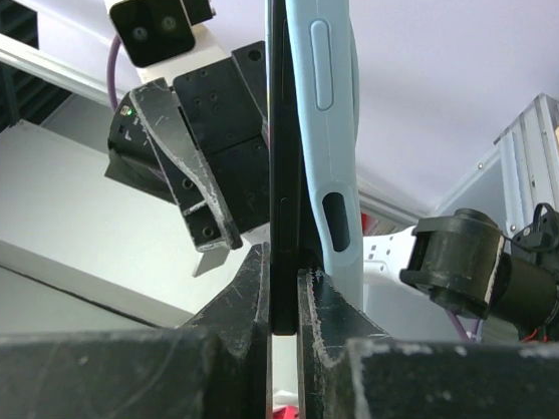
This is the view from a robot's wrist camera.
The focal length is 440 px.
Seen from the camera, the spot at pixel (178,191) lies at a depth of two hundred forty-five millimetres.
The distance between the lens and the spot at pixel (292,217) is one hundred twelve millimetres.
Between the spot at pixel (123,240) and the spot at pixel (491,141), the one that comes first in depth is the spot at pixel (491,141).
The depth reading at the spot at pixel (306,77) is eighty-nine millimetres.
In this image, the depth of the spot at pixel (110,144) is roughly three hundred thirty-four millimetres.
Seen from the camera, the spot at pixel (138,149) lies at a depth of three hundred twenty millimetres.
